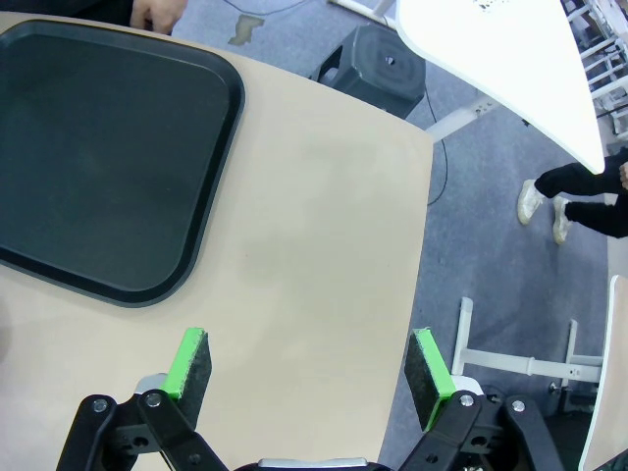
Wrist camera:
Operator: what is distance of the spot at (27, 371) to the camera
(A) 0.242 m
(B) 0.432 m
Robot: (A) 0.242 m
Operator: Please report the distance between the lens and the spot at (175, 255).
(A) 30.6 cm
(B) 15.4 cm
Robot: (A) 30.6 cm
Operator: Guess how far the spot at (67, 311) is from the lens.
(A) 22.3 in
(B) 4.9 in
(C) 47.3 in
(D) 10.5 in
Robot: (D) 10.5 in
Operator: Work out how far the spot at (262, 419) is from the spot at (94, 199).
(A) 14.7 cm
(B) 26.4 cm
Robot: (B) 26.4 cm
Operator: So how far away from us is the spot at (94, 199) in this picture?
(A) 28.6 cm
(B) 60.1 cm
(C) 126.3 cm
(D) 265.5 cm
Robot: (A) 28.6 cm
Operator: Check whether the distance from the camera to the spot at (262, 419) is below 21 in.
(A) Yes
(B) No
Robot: (A) Yes
